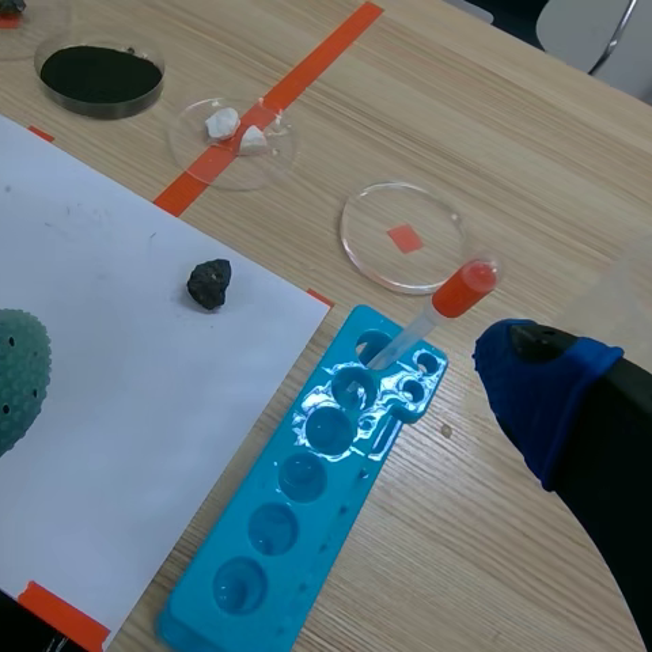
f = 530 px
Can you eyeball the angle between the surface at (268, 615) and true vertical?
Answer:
88 deg
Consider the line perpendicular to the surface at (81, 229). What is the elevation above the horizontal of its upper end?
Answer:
90 deg
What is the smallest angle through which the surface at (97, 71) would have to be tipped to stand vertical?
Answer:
88 deg
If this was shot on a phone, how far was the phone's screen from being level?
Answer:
31 deg
